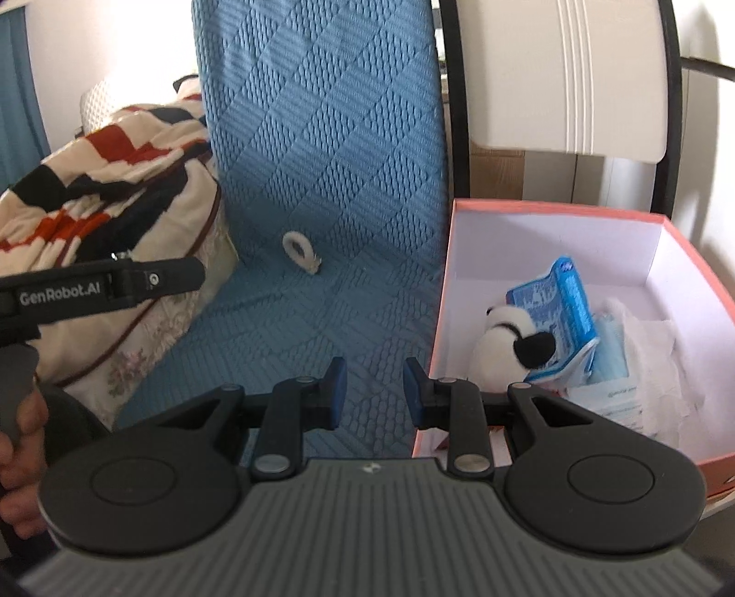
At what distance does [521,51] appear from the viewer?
31.1 cm

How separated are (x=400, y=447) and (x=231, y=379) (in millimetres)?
216

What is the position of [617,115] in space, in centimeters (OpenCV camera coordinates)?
(31.6, -21.8, 31.5)

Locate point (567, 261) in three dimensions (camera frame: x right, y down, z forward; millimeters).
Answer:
(219, -24, 339)

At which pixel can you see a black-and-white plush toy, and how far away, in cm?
(503, 345), 26.9 cm

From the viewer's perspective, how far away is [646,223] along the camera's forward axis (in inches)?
13.29

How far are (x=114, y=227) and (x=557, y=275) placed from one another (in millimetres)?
581

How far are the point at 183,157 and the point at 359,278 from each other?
392mm

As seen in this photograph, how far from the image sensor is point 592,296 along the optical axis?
39.8 centimetres

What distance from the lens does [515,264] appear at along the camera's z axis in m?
0.43

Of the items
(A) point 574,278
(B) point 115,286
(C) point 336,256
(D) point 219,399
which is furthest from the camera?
(C) point 336,256

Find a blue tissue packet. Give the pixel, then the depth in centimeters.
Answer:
(561,317), 30.9 centimeters

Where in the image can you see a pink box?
(680, 299)

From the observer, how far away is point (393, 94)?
14.80 inches

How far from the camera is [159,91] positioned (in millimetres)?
1199

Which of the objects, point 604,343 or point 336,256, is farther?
point 336,256

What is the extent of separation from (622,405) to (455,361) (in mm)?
184

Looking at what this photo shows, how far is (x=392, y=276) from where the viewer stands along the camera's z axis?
49.0cm

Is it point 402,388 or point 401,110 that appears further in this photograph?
point 401,110

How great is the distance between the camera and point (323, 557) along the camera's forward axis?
0.117 feet
